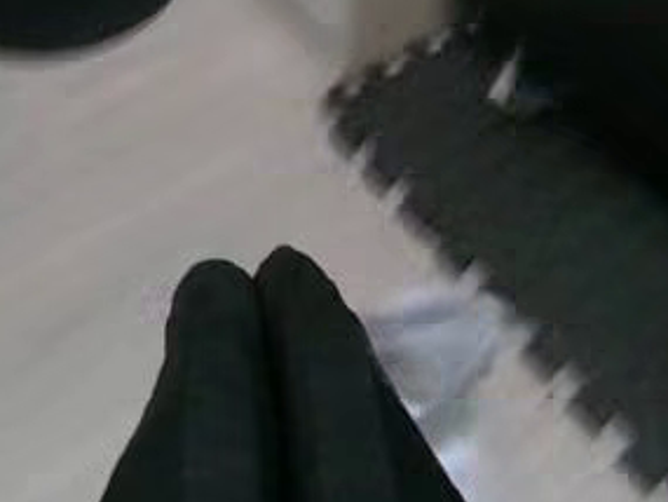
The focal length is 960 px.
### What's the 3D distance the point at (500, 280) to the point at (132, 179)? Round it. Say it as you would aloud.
Thirty-six centimetres

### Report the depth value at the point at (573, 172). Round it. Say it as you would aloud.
Ninety-four centimetres

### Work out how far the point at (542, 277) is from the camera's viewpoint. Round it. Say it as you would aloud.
Eighty-nine centimetres

